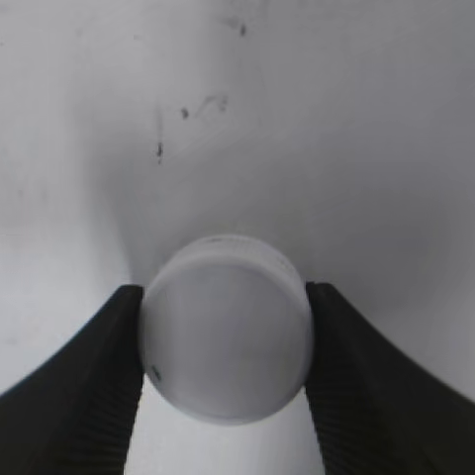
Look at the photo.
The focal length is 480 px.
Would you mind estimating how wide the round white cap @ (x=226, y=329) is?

3.8 cm

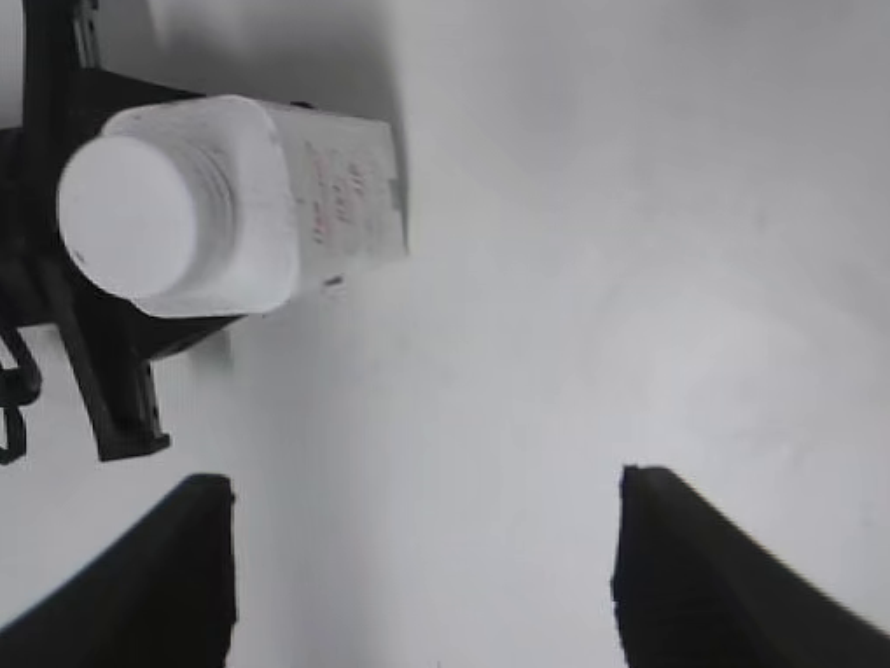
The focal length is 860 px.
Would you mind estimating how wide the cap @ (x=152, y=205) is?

4.0 cm

